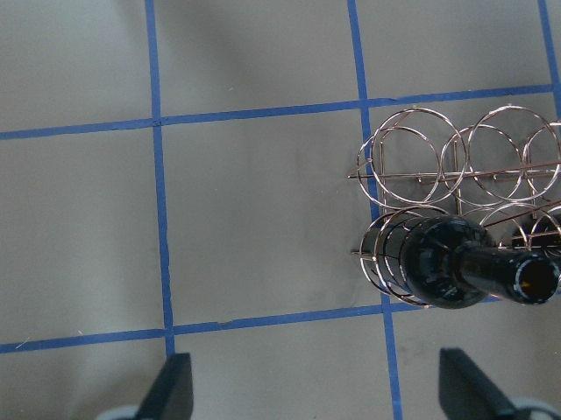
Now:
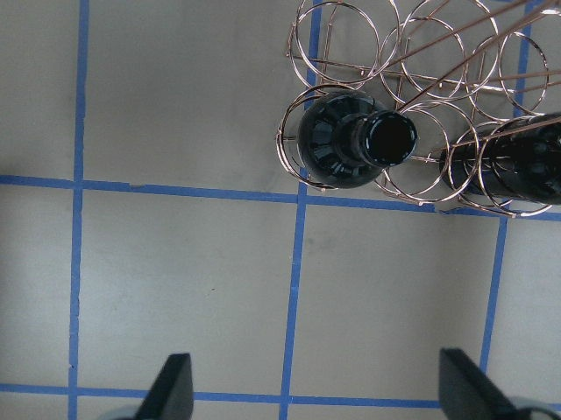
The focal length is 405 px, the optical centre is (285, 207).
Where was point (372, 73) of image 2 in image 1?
[437, 184]
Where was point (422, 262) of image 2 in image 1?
[519, 351]
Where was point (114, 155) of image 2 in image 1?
[200, 296]
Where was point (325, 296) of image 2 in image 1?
[430, 405]
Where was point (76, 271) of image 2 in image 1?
out of view
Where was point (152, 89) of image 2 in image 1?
[228, 229]
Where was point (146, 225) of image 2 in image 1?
[239, 361]
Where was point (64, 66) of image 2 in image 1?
[146, 222]
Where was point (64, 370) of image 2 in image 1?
out of view
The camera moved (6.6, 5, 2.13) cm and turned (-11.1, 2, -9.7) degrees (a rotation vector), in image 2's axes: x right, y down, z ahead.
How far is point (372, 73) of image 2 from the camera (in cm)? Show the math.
Match in image 1: (437, 184)
Lens distortion: small
With the camera's turn undone = (437, 184) rotated by (11.1, -2, 9.7) degrees = (433, 130)
Shift in x = 433 - 372 = 61 px
Pixels from centre = 433 - 285 = 148 px
Depth = (focal length * move right - pixels from centre * move ahead) / shift = (405 * 6.6 - 148 * 2.13) / 61 = (2673 - 315.24) / 61 = 2357.76 / 61 = 38.7 cm
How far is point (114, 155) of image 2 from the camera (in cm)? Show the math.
Match in image 1: (200, 296)
Lens distortion: small
With the camera's turn undone = (200, 296) rotated by (11.1, -2, 9.7) degrees = (180, 200)
Shift in x = 180 - 114 = 66 px
Pixels from centre = 180 - 285 = -105 px
Depth = (focal length * move right - pixels from centre * move ahead) / shift = (405 * 6.6 - (-105) * 2.13) / 66 = (2673 - (-223.65)) / 66 = 2896.65 / 66 = 43.9 cm
